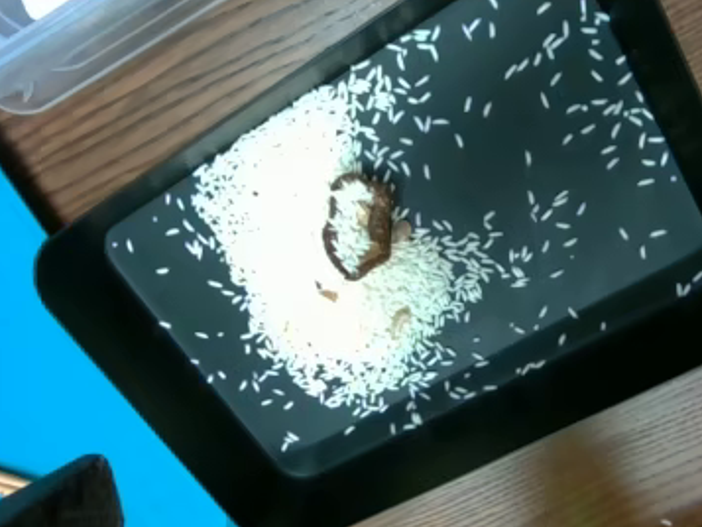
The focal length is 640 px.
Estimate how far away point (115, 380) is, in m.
0.28
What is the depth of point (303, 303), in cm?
30.6
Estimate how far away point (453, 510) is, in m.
0.35
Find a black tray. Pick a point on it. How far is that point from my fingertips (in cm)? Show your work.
Where the fingertips would meet: at (411, 493), depth ≈ 9.5 cm
Black tray: at (669, 307), depth ≈ 29.8 cm
Ahead = object depth - fingertip depth = 29.8 - 9.5 = 20.3 cm
Right of the fingertips ≈ 12.0 cm
Down from the fingertips ≈ -1.2 cm
Distance = √(ahead² + right² + down²) = √(20.3² + 12.0² + (-1.2)²) = 23.6 cm
